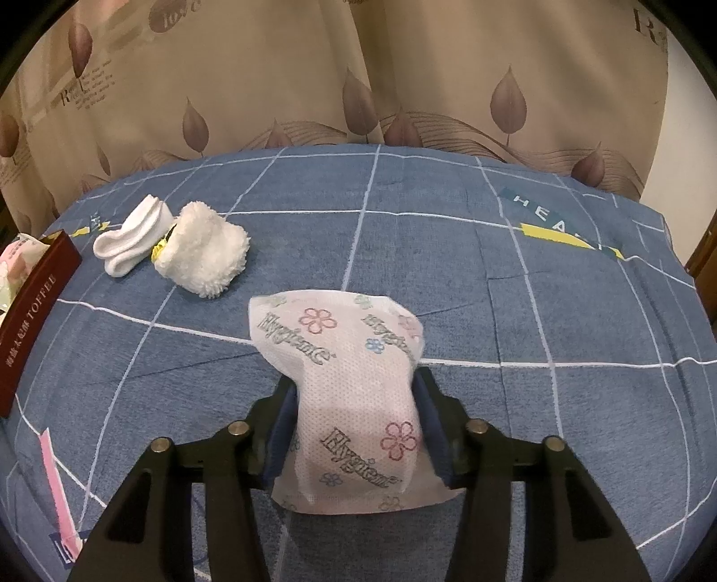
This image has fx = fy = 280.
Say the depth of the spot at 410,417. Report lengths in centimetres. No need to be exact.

9 cm.

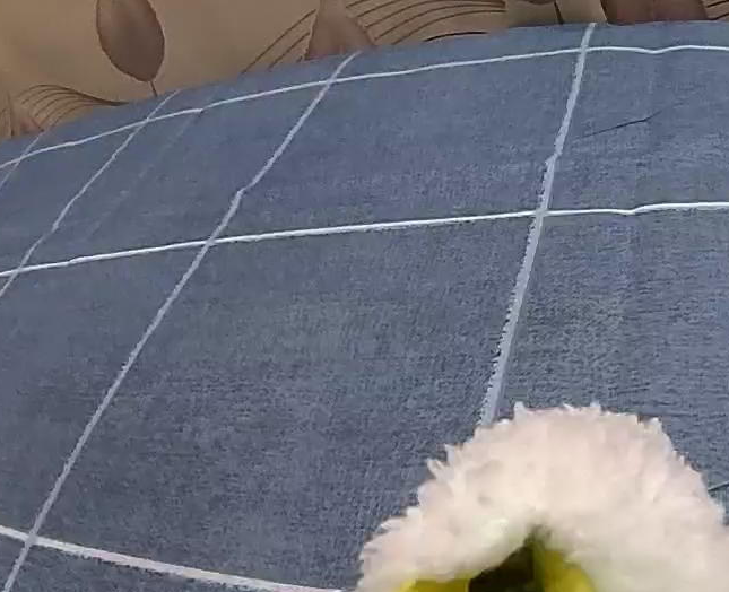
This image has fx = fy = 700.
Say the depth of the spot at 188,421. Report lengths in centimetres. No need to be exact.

19 cm.

